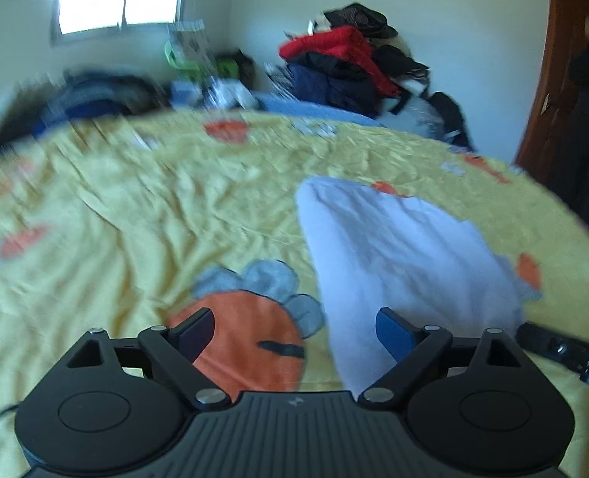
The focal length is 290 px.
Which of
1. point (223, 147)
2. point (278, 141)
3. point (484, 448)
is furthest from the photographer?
point (278, 141)

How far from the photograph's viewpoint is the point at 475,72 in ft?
4.746

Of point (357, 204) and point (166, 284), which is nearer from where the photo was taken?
point (166, 284)

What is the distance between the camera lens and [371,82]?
135.2cm

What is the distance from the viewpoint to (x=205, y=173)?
34.9 cm

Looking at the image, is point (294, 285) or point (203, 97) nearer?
point (294, 285)

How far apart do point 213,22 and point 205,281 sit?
280.1cm

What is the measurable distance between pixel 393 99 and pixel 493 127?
0.851m

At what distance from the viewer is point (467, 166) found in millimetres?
542

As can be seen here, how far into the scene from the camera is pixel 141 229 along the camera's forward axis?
247 mm

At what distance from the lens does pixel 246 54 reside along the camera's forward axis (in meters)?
2.248

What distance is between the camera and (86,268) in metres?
0.198

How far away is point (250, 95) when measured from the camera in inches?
28.19

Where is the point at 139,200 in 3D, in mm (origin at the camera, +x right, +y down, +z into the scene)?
(-170, -42, 280)

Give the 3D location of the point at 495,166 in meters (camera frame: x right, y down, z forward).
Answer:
(0.525, -0.191, 0.597)

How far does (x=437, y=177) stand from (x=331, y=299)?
1.230 ft

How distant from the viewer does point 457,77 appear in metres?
1.535

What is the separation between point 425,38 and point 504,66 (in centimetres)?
60.5

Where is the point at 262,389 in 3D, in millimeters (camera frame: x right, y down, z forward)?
(-18, 86, 147)

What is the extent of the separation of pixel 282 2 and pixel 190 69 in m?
1.062

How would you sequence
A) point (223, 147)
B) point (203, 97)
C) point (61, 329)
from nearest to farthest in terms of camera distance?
point (61, 329)
point (223, 147)
point (203, 97)

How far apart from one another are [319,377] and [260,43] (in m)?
2.718

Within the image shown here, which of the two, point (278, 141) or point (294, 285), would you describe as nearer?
point (294, 285)
